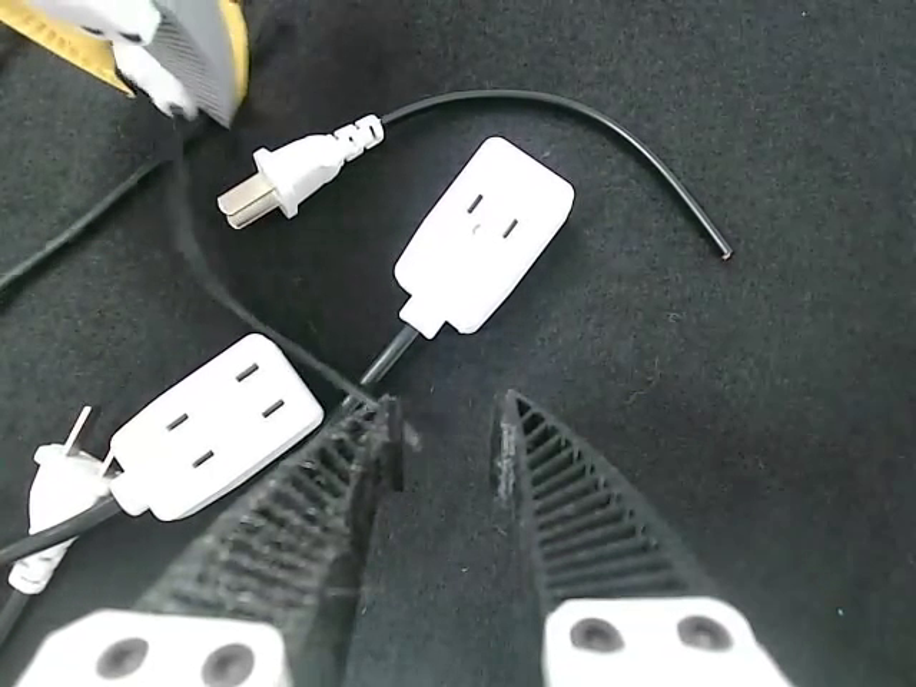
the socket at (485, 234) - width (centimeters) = 3.1
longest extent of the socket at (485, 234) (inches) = 2.2
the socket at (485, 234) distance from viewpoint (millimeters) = 174
